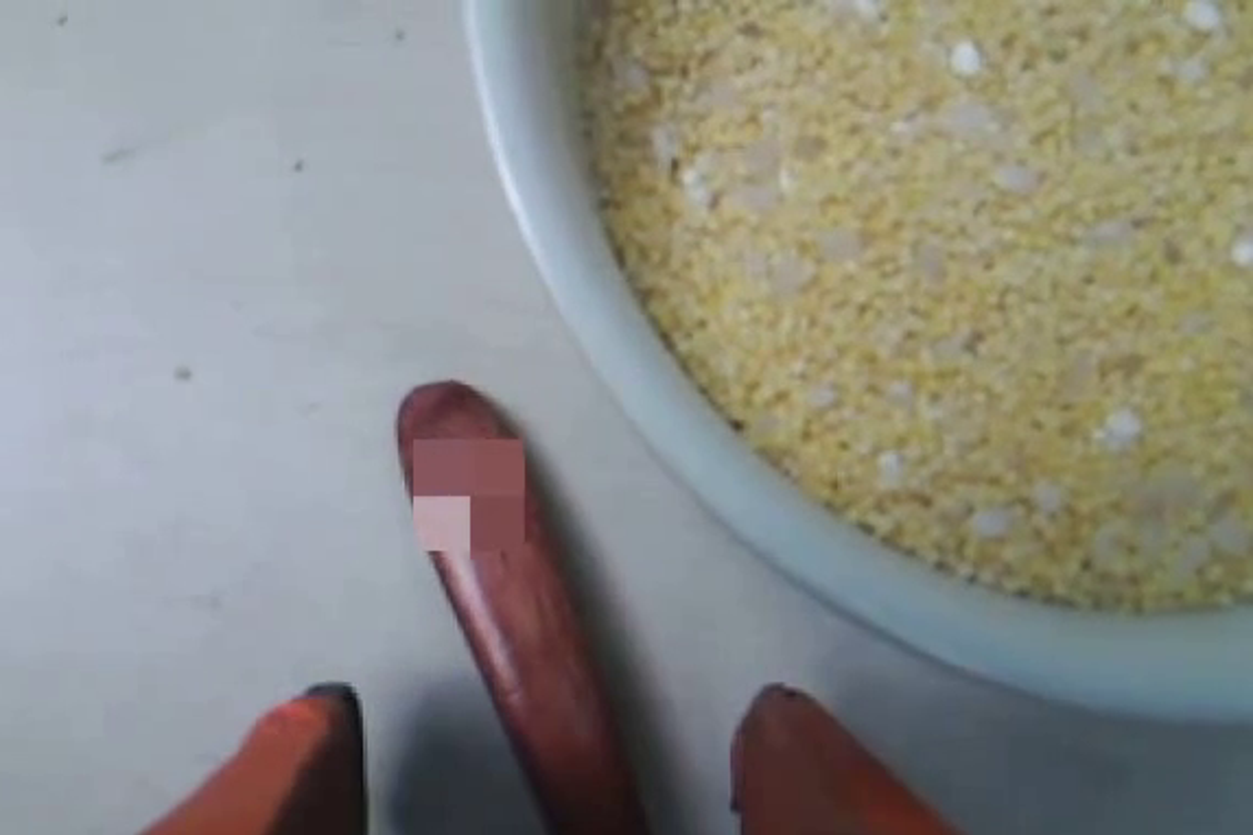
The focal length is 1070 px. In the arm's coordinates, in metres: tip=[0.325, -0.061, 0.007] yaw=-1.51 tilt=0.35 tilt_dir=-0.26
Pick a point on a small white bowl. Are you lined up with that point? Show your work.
Small white bowl: pixel (1181, 667)
Where the gripper would land: (562, 755)
Gap right in the picture ≈ 0.043 m
Gap up in the picture ≈ 0.018 m
Picture right, in the arm's axes = (cos(yaw), sin(yaw)) = (cos(-1.51), sin(-1.51)) = (0.061, -0.998)
Picture up, in the arm's axes = (-sin(yaw), cos(yaw)) = (0.998, 0.061)
Move = gap right × picture right + gap up × picture up = 0.043 × (0.061, -0.998) + 0.018 × (0.998, 0.061) = (0.021, -0.042) m
New position = tip + move = (0.325, -0.061) + (0.021, -0.042) = (0.346, -0.103) m
Distance to move = √(0.021² + (-0.042)²) = 0.047 m
Lined up (within 0.02 m)? 0.047 ≥ 0.02, so no
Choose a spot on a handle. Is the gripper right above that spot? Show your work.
Handle: pixel (506, 595)
Where the gripper would land: (562, 755)
Gap right in the picture ≈ -0.007 m
Gap up in the picture ≈ 0.017 m
Picture right, in the arm's axes = (cos(yaw), sin(yaw)) = (cos(-1.51), sin(-1.51)) = (0.061, -0.998)
Picture up, in the arm's axes = (-sin(yaw), cos(yaw)) = (0.998, 0.061)
Move = gap right × picture right + gap up × picture up = -0.007 × (0.061, -0.998) + 0.017 × (0.998, 0.061) = (0.017, 0.008) m
New position = tip + move = (0.325, -0.061) + (0.017, 0.008) = (0.342, -0.053) m
Distance to move = √(0.017² + 0.008²) = 0.019 m
Lined up (within 0.02 m)? 0.019 < 0.02, so yes
